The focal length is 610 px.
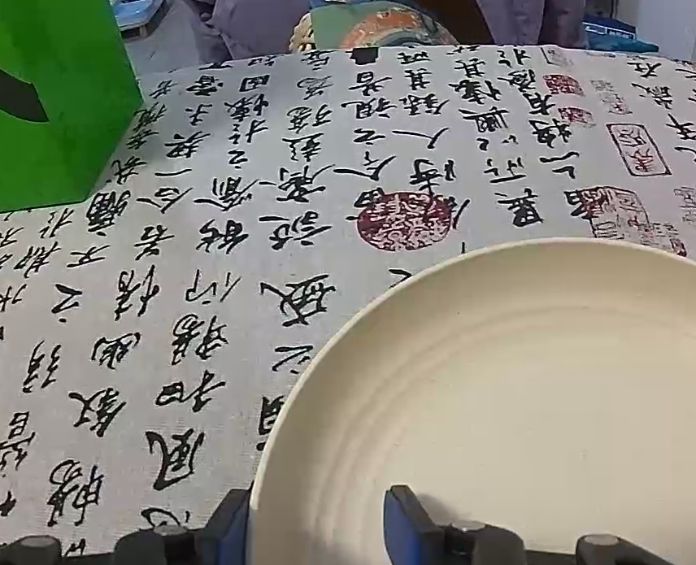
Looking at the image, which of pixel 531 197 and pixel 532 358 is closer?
pixel 532 358

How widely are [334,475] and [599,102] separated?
0.851 feet

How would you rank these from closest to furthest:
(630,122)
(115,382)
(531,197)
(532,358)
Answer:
(532,358), (115,382), (531,197), (630,122)

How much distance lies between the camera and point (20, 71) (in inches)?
9.38

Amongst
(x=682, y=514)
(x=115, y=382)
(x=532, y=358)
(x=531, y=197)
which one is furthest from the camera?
(x=531, y=197)

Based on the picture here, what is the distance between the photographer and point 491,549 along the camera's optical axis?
91 mm

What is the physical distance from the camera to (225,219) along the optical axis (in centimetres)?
26.6

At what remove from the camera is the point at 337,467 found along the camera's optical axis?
166 millimetres

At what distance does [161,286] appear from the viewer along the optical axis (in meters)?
0.241

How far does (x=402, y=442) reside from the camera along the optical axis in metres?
0.175

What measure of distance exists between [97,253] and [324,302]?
0.363 ft

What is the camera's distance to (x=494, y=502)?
161 millimetres

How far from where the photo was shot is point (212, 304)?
0.233 meters

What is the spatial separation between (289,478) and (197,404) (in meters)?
0.060

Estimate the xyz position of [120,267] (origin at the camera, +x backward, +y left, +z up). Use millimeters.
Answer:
(-250, 98, 8)

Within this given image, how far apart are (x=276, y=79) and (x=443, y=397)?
0.242 meters

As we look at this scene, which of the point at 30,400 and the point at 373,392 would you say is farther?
the point at 30,400

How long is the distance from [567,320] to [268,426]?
0.346 feet

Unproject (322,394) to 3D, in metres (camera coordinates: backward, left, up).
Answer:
(-0.170, 0.007, -0.032)

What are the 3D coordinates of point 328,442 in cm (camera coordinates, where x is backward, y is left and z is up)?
(-16.8, 0.5, -4.5)

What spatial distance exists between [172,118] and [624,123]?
25.0 centimetres

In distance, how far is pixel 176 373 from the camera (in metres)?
0.212

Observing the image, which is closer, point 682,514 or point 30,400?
point 682,514
